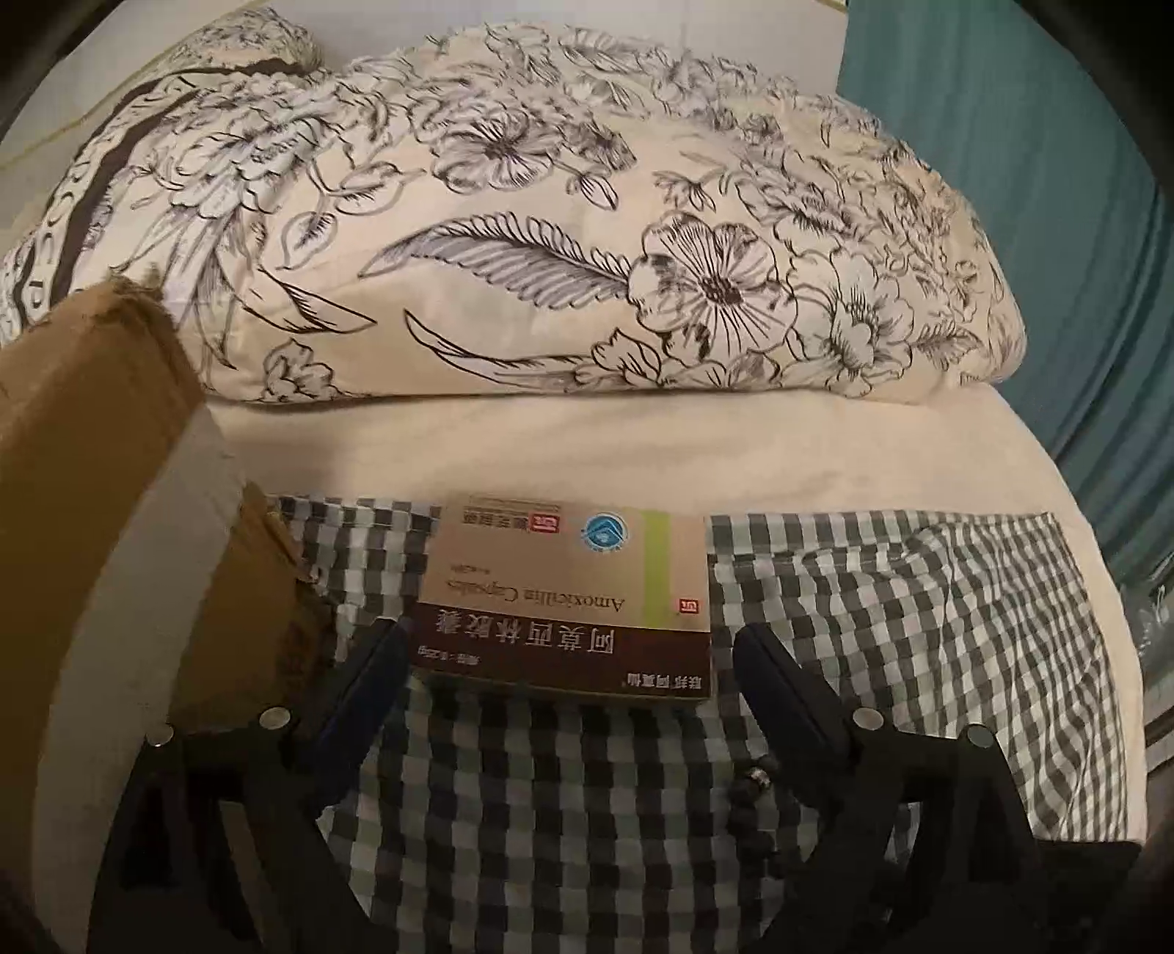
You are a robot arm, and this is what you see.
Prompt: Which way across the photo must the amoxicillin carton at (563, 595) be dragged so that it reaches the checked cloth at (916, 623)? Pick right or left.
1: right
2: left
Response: 1

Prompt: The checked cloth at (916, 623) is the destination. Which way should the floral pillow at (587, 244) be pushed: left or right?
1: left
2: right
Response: 2

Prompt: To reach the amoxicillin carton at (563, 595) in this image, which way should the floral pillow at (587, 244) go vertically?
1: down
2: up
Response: 1

